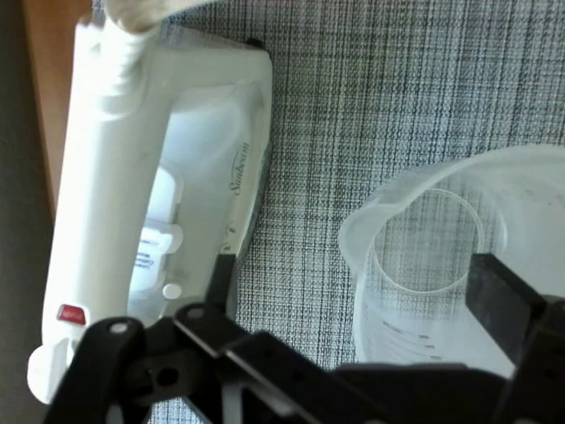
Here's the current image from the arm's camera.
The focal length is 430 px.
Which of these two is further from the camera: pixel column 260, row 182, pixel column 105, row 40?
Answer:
pixel column 260, row 182
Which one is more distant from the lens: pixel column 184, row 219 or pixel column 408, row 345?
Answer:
pixel column 408, row 345
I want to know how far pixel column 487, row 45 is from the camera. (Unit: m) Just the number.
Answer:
0.265
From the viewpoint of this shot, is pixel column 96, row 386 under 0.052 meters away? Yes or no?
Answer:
No.
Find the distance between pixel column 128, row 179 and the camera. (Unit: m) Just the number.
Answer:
0.163
